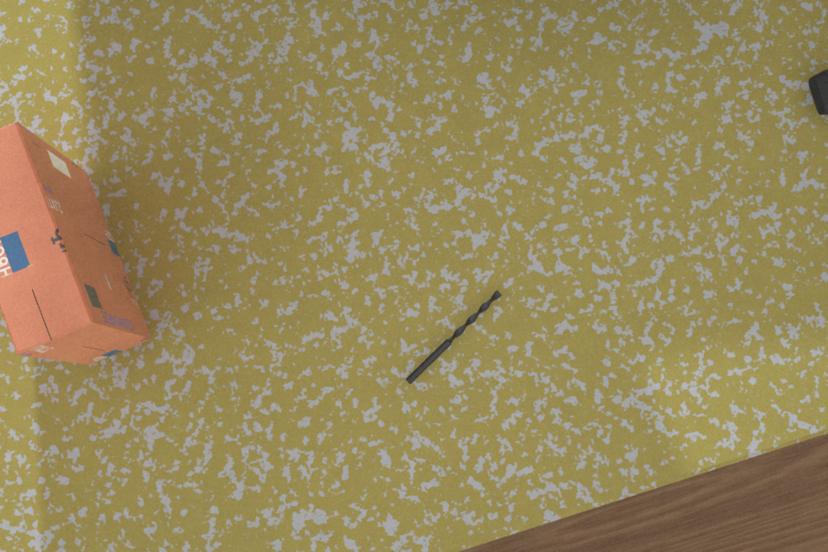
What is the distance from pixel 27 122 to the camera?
460mm

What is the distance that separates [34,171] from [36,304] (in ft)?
0.15

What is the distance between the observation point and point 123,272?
446 millimetres

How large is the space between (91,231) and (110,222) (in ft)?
0.12

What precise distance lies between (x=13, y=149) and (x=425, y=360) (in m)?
0.18

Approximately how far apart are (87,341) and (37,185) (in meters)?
0.06

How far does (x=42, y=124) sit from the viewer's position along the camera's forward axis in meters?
0.46

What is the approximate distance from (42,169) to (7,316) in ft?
0.18

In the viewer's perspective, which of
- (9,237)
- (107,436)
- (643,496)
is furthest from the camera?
(643,496)

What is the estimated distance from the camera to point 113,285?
41.8 cm

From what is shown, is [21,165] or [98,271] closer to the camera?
[21,165]

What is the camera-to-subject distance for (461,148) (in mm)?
459

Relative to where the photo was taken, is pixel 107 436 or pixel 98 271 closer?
pixel 98 271

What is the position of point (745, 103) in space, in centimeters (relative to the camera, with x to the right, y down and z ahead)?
(14.4, -7.5, 46.1)

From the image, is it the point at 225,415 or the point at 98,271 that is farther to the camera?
the point at 225,415

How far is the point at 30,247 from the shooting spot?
0.37m

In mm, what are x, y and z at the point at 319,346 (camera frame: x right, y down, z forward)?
(-40, 30, 448)

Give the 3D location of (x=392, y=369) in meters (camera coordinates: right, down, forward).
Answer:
(-0.009, 0.039, 0.447)

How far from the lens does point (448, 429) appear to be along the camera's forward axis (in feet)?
1.46

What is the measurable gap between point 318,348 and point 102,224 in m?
0.10

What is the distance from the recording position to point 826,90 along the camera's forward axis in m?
0.45

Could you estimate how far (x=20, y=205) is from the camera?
0.37 m

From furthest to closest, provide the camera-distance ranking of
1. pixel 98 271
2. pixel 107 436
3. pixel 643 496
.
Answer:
pixel 643 496
pixel 107 436
pixel 98 271
